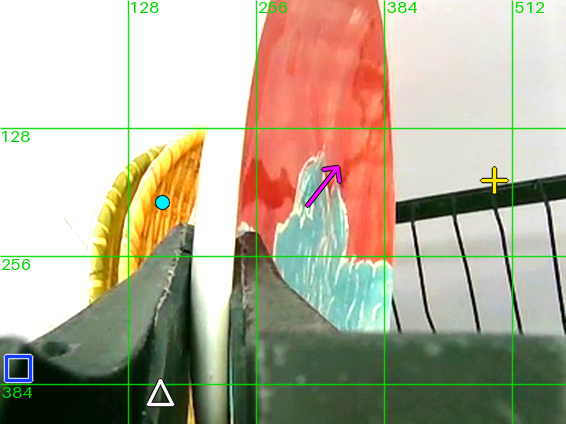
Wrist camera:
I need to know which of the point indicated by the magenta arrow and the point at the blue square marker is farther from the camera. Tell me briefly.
That's the point indicated by the magenta arrow.
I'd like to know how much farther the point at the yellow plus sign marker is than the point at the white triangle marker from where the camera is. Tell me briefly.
0.340 m.
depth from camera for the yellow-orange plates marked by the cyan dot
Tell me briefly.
About 0.276 m from the camera.
